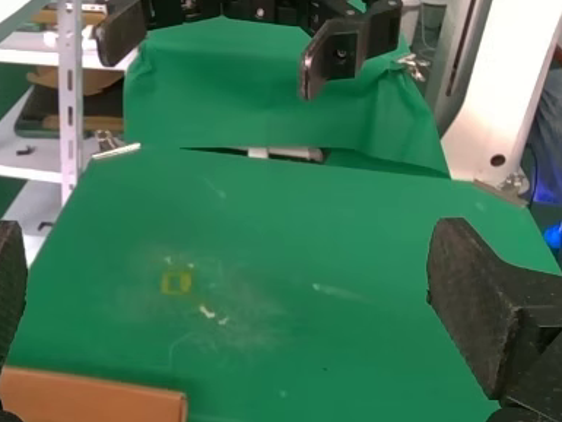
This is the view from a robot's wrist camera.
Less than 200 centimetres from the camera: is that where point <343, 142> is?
yes
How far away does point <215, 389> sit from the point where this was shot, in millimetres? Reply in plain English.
Measured from the camera, point <215, 389> is 581 millimetres away.
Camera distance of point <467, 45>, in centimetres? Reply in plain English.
Along the camera's viewing axis, point <467, 45> is 192.4 centimetres out.
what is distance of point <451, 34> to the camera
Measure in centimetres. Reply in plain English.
Point <451, 34> sits 198.8 centimetres from the camera.
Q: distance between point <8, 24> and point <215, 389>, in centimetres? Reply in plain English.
Taking depth into account, point <8, 24> and point <215, 389> are 37.1 centimetres apart.
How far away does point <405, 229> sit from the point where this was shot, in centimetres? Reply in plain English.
From where the picture was taken, point <405, 229> is about 83.2 centimetres away.
